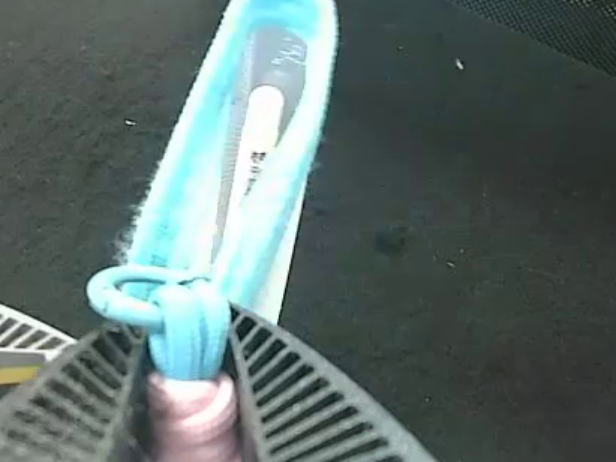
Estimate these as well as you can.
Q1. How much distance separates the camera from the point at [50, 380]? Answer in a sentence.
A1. It's about 0.101 metres away.

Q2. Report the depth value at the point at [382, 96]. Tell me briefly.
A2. About 0.446 metres.

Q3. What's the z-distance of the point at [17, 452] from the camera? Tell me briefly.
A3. Depth: 0.086 metres.

